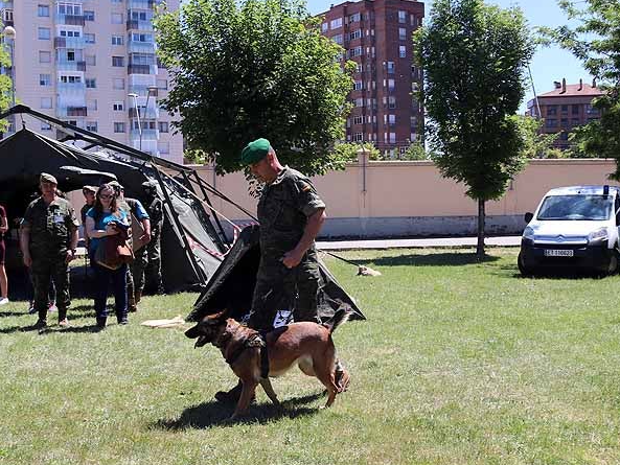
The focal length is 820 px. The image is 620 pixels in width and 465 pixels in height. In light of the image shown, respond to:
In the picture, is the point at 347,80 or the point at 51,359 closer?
the point at 51,359

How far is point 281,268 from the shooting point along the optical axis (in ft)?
18.9

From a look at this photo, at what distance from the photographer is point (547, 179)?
32.7m

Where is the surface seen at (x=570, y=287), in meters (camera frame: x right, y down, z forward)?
(4.36, 0.93, 13.62)

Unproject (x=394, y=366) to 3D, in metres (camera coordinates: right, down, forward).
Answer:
(0.76, 1.20, 7.30)

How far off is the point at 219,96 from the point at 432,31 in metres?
6.21

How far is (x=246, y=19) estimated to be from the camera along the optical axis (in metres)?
19.3

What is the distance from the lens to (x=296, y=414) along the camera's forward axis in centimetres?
569

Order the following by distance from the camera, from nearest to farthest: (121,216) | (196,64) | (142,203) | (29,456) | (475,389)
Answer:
1. (29,456)
2. (475,389)
3. (121,216)
4. (142,203)
5. (196,64)

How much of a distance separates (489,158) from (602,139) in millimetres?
2834

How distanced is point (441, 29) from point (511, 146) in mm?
3569

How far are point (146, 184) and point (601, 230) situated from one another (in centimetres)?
882

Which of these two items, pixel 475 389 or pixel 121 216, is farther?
pixel 121 216

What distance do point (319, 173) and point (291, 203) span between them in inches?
581

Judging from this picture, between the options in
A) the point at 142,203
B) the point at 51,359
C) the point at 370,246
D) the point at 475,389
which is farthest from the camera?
the point at 370,246

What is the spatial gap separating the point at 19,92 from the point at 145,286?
236ft

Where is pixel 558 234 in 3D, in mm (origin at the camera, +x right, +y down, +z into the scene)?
(4878, 42, 15972)

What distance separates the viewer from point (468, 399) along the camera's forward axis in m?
6.04

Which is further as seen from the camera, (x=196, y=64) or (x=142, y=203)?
(x=196, y=64)

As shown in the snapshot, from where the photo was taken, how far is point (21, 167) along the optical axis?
12885 mm

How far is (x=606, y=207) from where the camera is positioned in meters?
16.9

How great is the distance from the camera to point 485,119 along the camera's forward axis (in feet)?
70.2

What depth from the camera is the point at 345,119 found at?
2175 centimetres
